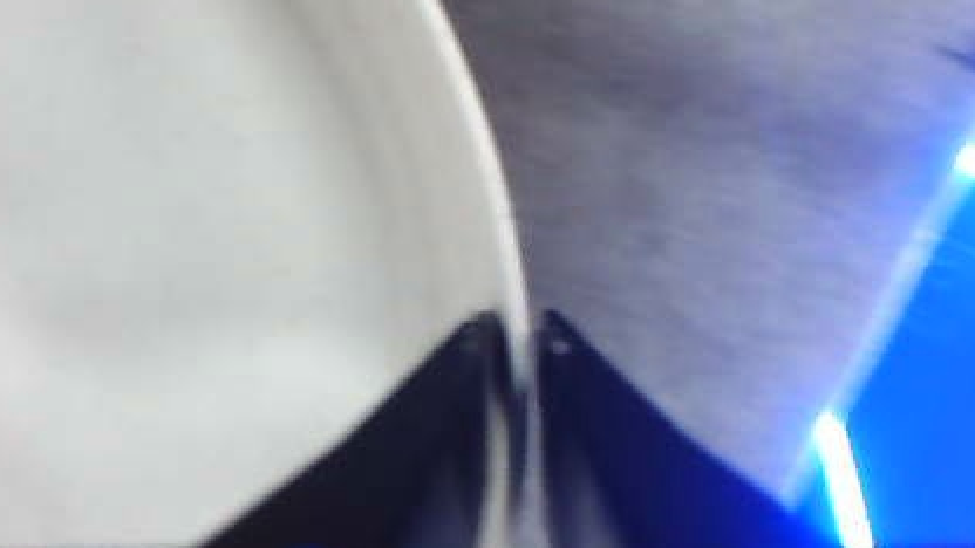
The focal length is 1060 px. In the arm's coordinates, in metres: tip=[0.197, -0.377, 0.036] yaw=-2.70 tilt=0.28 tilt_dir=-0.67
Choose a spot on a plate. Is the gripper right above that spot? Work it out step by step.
Plate: at (130, 176)
Spot straight below the gripper: (514, 347)
Offset right in the image ≈ -0.060 m
Offset up in the image ≈ 0.018 m
Image right, in the arm's axes = (cos(yaw), sin(yaw)) = (cos(-2.70), sin(-2.70)) = (-0.904, -0.427)
Image up, in the arm's axes = (-sin(yaw), cos(yaw)) = (0.427, -0.904)
Move = offset right * image right + offset up * image up = -0.060 * (-0.904, -0.427) + 0.018 * (0.427, -0.904) = (0.062, 0.009) m
Target = tip + move = (0.197, -0.377) + (0.062, 0.009) = (0.259, -0.368) m
Length of the move = sqrt(0.062^2 + 0.009^2) = 0.063 m
Lined up (within 0.02 m)? 0.063 >= 0.02, so no
